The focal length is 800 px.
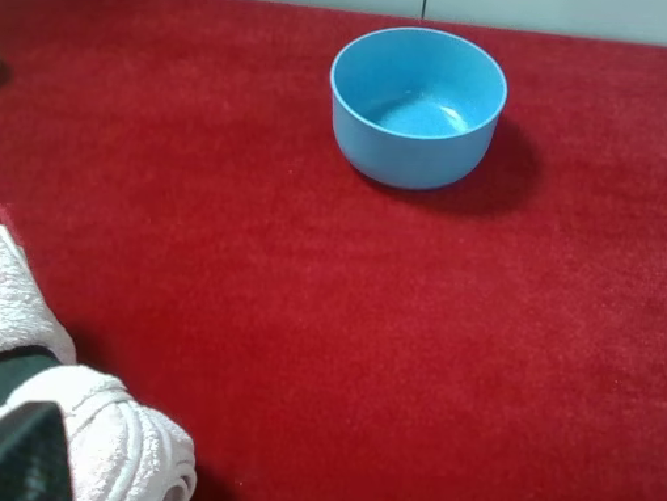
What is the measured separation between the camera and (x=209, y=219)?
501 mm

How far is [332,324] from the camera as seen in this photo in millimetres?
455

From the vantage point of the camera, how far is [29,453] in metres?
0.100

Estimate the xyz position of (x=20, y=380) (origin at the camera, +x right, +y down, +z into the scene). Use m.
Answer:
(-0.134, 0.056, 0.348)

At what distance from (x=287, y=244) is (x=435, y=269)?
0.092 meters

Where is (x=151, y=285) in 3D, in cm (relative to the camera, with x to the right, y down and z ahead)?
(-10.5, 2.0, 46.7)

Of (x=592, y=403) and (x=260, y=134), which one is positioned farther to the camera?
(x=260, y=134)

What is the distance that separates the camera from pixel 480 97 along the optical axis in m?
0.541

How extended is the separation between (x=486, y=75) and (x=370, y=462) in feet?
0.890

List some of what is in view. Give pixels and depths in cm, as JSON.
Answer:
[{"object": "blue bowl", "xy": [418, 105], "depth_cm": 57.4}]

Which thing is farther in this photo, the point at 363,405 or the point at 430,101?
the point at 430,101

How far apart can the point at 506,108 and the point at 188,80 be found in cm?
23.4

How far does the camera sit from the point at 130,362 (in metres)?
0.434

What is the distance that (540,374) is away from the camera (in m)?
0.441

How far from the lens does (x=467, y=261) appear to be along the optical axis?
1.606 feet

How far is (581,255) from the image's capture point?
497 mm

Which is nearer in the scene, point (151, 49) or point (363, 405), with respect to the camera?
point (363, 405)

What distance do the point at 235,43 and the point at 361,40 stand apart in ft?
0.410
